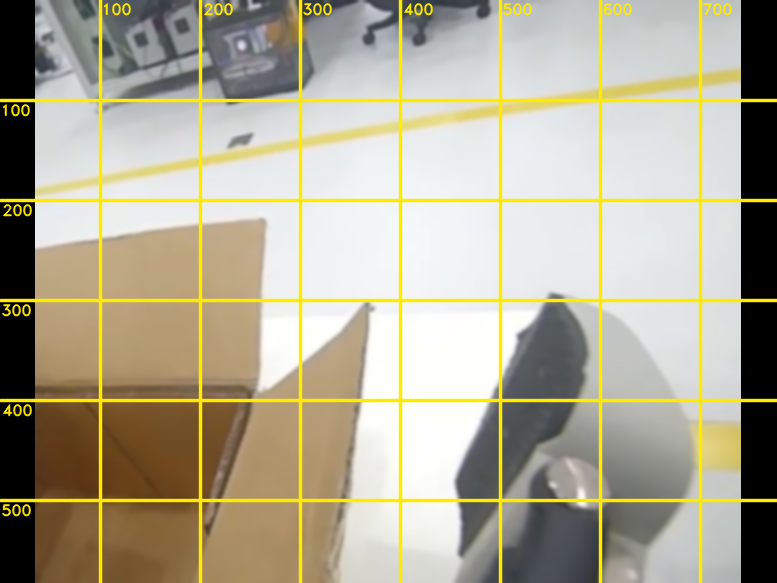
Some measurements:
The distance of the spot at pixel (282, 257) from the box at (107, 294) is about 145 centimeters.
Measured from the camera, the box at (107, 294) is 40 centimeters away.
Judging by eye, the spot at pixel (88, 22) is 320 centimeters from the camera.
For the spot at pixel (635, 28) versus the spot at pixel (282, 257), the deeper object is the spot at pixel (635, 28).
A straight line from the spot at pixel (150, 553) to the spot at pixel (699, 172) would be 179 centimeters long.
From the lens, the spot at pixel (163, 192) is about 237 centimeters away.
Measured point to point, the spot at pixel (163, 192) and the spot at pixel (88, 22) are 174 centimeters apart.
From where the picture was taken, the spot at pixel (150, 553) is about 44 centimeters away.
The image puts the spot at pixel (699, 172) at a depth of 176 centimeters.
